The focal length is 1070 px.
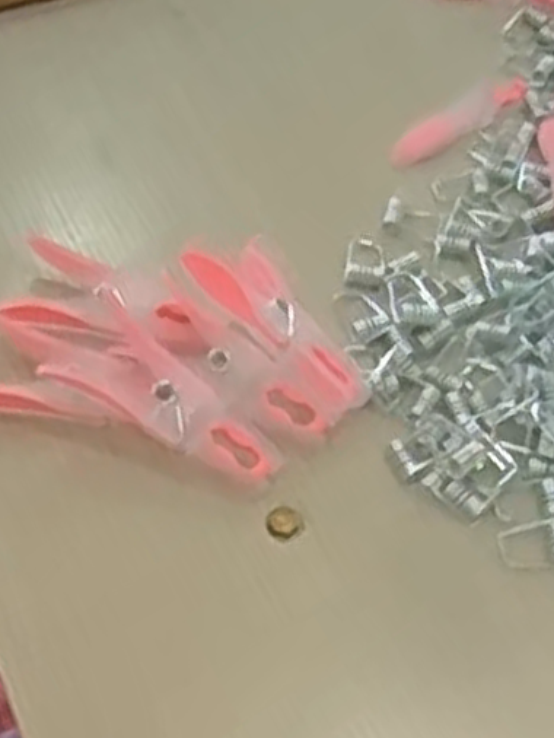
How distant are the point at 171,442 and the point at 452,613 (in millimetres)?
101

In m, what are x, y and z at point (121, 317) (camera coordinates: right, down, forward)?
(-0.053, -0.018, 0.366)

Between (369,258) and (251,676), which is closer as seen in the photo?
(251,676)

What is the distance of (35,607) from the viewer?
1.023ft

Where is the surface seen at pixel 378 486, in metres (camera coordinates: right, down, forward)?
(0.033, 0.038, 0.348)

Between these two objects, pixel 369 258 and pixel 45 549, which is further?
pixel 369 258

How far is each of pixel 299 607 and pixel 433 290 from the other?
0.133 meters

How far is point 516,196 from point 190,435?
0.580 feet

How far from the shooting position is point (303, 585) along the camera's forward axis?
1.084ft

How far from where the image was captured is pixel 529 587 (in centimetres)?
33.2

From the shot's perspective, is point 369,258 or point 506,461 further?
point 369,258

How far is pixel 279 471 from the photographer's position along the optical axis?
13.56 inches

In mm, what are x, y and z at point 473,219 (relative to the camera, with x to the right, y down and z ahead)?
(77, -59, 417)

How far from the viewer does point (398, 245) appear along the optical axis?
1.355 ft

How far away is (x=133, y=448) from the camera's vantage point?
0.345 meters

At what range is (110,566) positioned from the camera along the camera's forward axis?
0.323 meters

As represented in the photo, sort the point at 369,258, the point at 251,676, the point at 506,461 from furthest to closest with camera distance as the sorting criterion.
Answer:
1. the point at 369,258
2. the point at 506,461
3. the point at 251,676

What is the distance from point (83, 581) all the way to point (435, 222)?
19.7 cm

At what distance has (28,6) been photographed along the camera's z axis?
18.56 inches

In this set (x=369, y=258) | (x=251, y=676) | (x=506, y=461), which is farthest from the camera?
(x=369, y=258)

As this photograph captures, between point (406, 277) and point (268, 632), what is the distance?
14.4 centimetres

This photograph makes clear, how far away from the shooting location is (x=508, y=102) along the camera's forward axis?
462 millimetres
